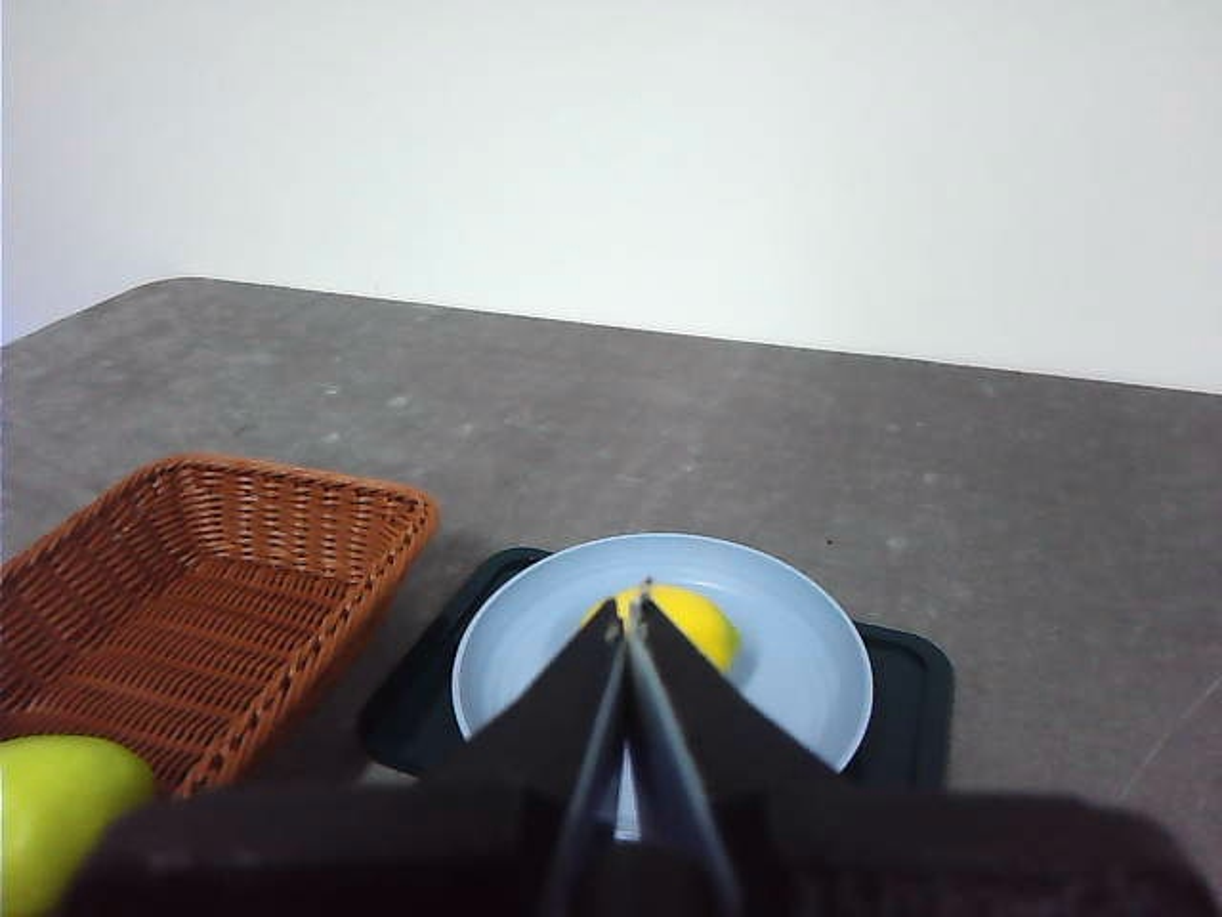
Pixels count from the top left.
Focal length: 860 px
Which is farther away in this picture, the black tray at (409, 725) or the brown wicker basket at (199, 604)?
The brown wicker basket.
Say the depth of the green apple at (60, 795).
302 mm.
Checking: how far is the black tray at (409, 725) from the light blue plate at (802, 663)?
195 mm.
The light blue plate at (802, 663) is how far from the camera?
431 mm.
